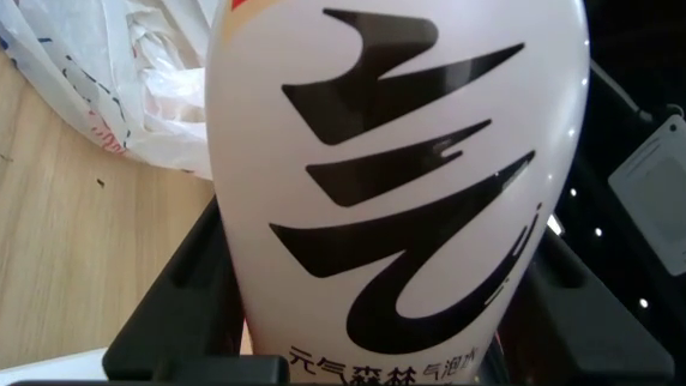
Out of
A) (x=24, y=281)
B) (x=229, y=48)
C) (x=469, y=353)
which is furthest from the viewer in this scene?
(x=24, y=281)

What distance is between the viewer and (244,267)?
7.7 centimetres

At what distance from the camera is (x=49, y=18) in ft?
0.547

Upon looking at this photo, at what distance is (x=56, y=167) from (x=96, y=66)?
0.055m

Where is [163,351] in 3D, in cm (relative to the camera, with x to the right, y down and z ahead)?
(-3.0, 2.7, 6.5)

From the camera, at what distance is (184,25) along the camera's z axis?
402mm

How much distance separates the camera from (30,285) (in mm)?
153

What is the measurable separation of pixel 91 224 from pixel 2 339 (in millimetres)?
79

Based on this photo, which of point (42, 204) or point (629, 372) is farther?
point (42, 204)

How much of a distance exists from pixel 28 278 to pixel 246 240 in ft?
0.450

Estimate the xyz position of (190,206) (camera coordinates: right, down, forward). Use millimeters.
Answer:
(-147, 13, 374)

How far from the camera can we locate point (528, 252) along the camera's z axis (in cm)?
7.4

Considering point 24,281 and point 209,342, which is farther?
point 24,281

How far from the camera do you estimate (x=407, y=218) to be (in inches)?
2.52

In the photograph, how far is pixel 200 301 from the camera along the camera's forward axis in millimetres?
75

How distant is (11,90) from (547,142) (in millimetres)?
215

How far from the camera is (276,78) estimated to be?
5.8 cm

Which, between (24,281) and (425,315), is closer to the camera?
(425,315)

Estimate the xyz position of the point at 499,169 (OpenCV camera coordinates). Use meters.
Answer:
(0.025, -0.004, 0.062)

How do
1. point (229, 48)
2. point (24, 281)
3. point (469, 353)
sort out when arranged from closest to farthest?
1. point (229, 48)
2. point (469, 353)
3. point (24, 281)

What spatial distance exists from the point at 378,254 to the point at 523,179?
27mm

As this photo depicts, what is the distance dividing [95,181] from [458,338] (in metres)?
0.220

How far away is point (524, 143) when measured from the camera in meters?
0.062
